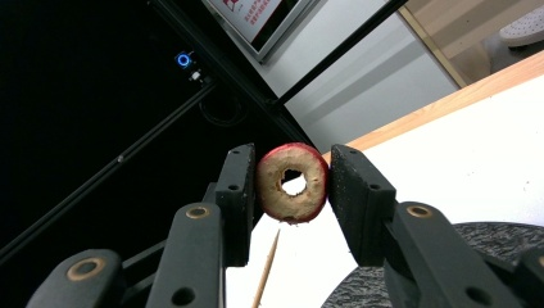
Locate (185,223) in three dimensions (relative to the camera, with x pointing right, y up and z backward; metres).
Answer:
(-0.020, -0.017, -0.065)

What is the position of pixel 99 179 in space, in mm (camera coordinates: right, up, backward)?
(-639, -95, -1030)

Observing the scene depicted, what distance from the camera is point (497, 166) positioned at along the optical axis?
0.23 m

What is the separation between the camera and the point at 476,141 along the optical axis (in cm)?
26.5

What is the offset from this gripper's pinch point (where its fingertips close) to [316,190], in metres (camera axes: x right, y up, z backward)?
(0.008, -0.007, 0.007)

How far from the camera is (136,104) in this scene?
1.20 meters

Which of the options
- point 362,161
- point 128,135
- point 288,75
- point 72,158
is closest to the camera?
point 362,161

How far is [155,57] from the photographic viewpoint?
1.31m

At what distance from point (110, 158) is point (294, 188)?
86.4 cm

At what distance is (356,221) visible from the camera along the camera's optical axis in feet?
0.27

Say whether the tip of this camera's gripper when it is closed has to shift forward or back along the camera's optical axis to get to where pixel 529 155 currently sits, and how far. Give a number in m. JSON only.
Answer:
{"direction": "forward", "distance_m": 0.098}

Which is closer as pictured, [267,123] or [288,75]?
[267,123]

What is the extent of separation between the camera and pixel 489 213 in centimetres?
19.9

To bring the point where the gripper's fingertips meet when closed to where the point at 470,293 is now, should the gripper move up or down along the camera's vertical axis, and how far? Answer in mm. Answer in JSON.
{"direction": "down", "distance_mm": 17}

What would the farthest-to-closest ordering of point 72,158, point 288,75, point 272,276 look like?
1. point 288,75
2. point 72,158
3. point 272,276

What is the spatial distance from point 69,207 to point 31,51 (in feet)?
2.00

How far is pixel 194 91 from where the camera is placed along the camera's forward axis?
137.1cm

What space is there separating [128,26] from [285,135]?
890 millimetres

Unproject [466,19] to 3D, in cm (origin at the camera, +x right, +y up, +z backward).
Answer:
(83.2, 57.0, -117.8)

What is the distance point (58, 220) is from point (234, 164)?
3.638 ft

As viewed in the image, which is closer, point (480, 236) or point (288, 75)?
point (480, 236)

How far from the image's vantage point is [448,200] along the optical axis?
23.7 cm

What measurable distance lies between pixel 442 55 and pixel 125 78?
140.3cm

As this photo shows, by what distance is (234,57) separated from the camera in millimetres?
1402

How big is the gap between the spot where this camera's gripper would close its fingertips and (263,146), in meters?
1.38

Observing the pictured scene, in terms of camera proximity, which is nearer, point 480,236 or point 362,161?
point 362,161

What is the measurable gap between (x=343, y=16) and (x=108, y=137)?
1.17 meters
